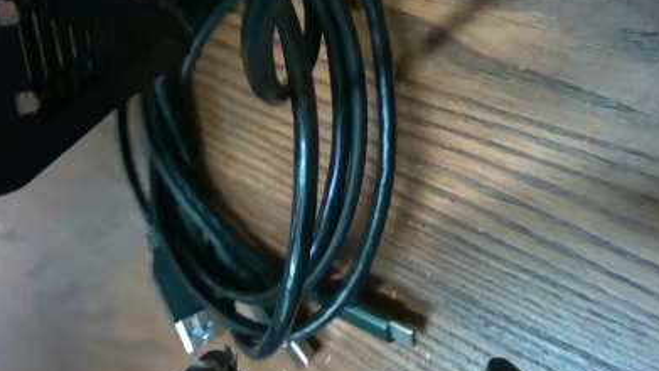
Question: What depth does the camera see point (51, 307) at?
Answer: Maybe 30.8 cm.

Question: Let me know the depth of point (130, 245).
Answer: 24.5 cm or so.

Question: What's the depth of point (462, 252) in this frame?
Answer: Close to 14.3 cm.

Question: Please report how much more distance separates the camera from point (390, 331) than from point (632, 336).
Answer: Approximately 4.0 cm.

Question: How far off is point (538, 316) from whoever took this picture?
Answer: Its depth is about 13.4 cm.

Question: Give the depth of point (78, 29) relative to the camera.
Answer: Point (78, 29) sits about 14.9 cm away.

